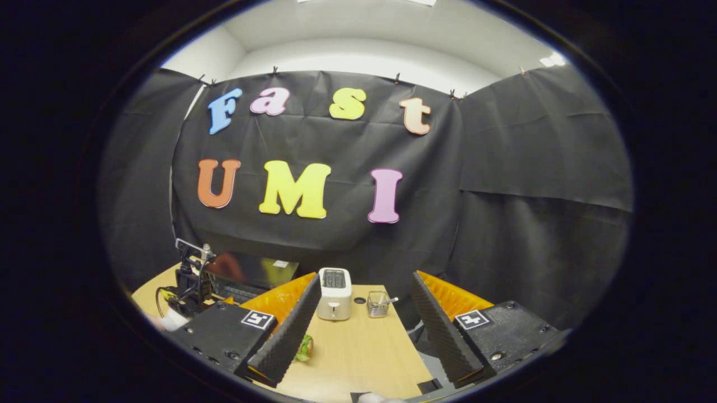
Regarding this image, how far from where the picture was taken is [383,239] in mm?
894

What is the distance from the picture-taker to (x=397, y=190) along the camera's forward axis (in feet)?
2.884

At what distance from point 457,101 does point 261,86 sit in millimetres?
1291

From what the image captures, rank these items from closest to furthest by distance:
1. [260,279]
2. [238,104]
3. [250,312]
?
[250,312], [260,279], [238,104]

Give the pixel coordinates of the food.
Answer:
(305, 348)

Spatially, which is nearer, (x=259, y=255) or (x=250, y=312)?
(x=250, y=312)

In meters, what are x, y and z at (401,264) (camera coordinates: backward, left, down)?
(-0.912, -0.224, 0.362)

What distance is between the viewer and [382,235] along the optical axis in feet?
2.929

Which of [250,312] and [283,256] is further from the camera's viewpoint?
[283,256]

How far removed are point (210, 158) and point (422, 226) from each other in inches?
49.62

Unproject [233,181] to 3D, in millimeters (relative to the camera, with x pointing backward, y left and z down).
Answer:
(-779, 677, -150)

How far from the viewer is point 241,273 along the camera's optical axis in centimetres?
48.3

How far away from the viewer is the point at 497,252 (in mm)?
585

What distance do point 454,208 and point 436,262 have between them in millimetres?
363

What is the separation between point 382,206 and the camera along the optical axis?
87.8 centimetres

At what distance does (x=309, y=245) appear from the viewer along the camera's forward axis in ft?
2.797

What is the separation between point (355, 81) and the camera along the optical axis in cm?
82.7

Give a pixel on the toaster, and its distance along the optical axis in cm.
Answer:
[334, 293], 50.7 cm

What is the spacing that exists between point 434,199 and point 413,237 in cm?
25.4
